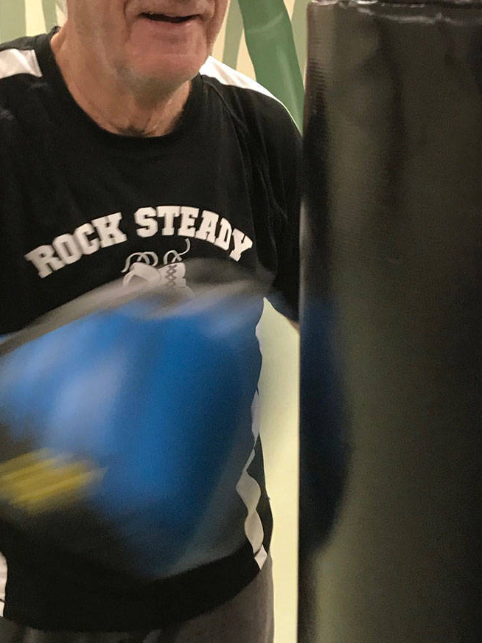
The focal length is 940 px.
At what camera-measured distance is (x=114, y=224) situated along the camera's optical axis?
103 centimetres

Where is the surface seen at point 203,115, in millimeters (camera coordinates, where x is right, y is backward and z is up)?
(-44, -1099, 240)

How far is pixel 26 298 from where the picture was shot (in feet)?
3.34

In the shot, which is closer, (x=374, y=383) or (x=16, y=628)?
(x=374, y=383)

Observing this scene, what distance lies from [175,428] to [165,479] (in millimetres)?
35

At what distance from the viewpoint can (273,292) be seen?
1162 millimetres

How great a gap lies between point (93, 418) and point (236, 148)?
583mm

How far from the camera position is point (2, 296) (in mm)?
1024

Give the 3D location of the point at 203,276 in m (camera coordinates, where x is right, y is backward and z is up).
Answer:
(-0.03, -0.80, 0.04)

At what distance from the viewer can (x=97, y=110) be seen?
104 cm

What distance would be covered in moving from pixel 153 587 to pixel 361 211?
2.18 feet

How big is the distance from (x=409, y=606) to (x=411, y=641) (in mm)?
23

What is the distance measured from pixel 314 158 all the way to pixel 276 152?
577mm

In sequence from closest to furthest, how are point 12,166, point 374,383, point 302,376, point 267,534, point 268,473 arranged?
point 374,383
point 302,376
point 12,166
point 267,534
point 268,473

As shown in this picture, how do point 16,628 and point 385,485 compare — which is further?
point 16,628

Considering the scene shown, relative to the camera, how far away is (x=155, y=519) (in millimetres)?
654

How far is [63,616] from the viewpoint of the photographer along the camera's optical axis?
3.53ft

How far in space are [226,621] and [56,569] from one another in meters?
0.22

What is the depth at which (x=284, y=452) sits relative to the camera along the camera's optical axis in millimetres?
3192

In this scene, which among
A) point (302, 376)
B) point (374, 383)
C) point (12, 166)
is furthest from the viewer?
point (12, 166)

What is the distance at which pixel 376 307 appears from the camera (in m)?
0.54

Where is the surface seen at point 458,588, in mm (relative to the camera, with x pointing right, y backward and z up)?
(122, -536, -149)

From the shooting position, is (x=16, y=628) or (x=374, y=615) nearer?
(x=374, y=615)
